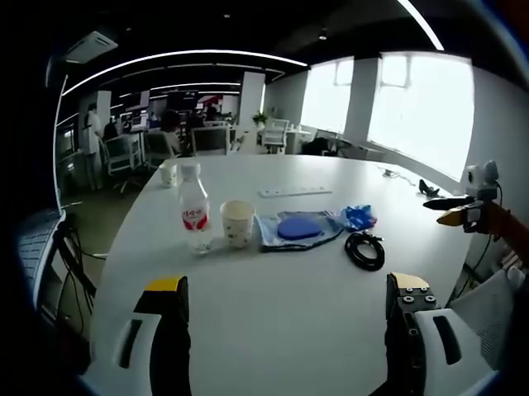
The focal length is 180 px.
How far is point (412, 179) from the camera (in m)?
1.201
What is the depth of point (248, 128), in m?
2.955
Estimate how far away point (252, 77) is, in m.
4.444
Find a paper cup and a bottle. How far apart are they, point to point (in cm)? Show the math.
Paper cup: at (235, 212), depth: about 35.4 cm
Bottle: at (193, 201), depth: about 25.9 cm
Gap across the image: about 5.3 cm
Depth gap = 35.4 - 25.9 = 9.5 cm
Distance = sqrt(gap across the image^2 + depth gap^2) = sqrt(5.3^2 + 9.5^2) = 10.9 cm
